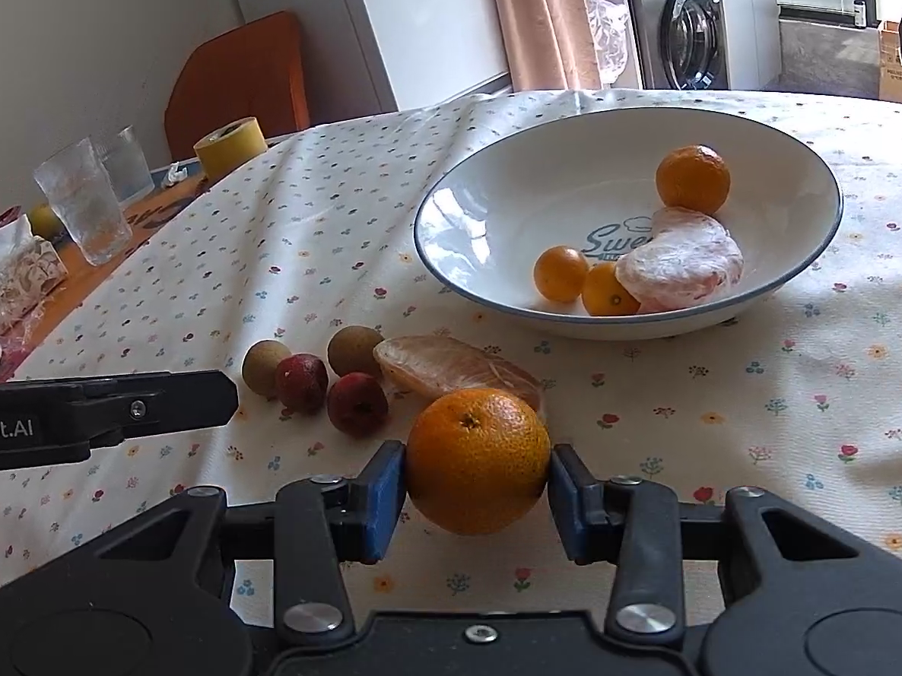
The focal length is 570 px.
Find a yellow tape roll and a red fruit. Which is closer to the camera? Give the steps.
Yellow tape roll: at (225, 150), depth ≈ 56.5 cm
Red fruit: at (301, 377), depth ≈ 23.6 cm
Comparison: 23.6 < 56.5
Closer: red fruit
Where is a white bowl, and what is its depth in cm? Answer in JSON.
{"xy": [571, 181], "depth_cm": 33.1}
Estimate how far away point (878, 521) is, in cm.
13.7
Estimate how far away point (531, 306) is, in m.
0.256
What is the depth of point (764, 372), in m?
0.199
